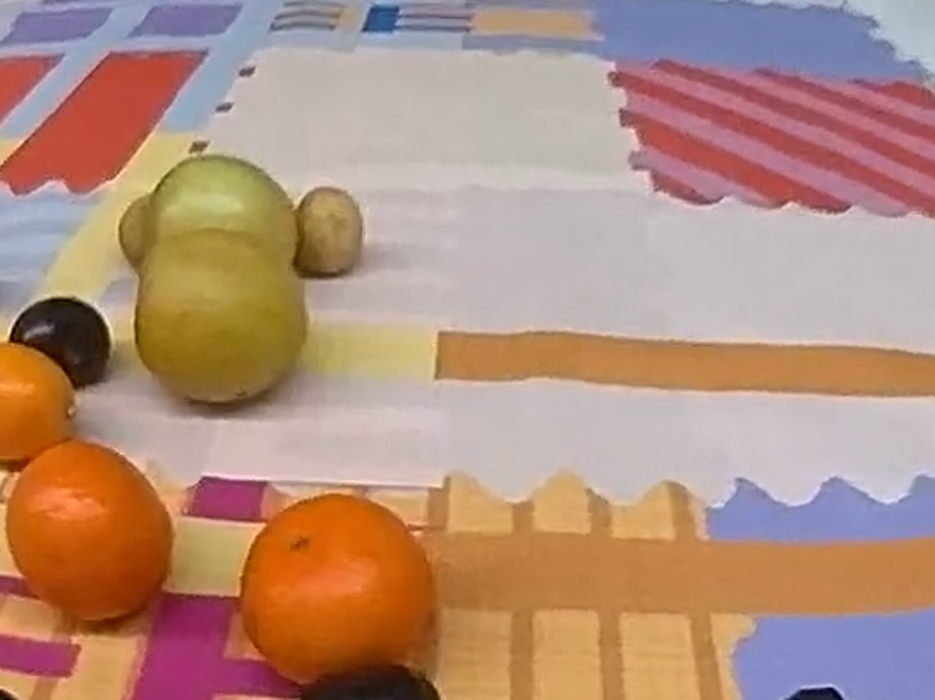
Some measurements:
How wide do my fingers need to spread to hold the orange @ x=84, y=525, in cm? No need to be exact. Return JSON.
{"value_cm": 4}
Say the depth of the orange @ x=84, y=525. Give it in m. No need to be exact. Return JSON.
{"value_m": 0.22}
